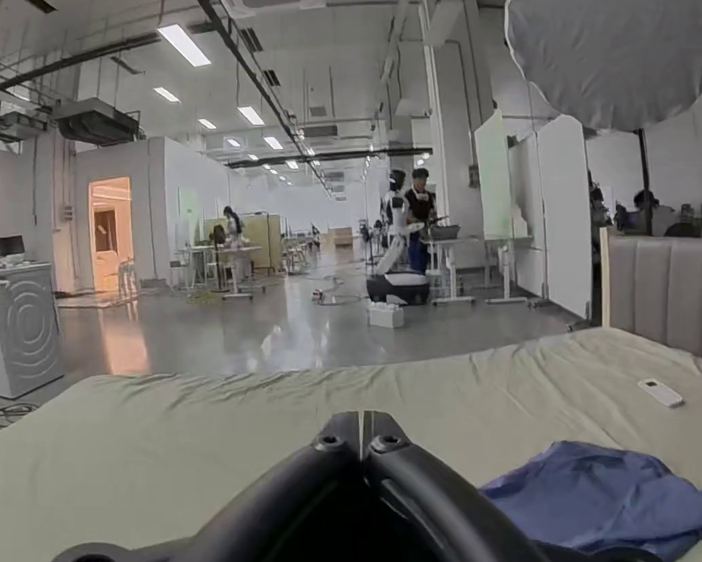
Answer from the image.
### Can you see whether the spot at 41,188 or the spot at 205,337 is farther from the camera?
the spot at 41,188

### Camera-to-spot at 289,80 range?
approximately 7.94 m

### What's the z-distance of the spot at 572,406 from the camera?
approximately 0.79 m

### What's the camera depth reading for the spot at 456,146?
approximately 5.98 m

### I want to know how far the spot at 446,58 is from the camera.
approximately 5.79 m

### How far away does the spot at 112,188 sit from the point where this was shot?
approximately 6.62 m

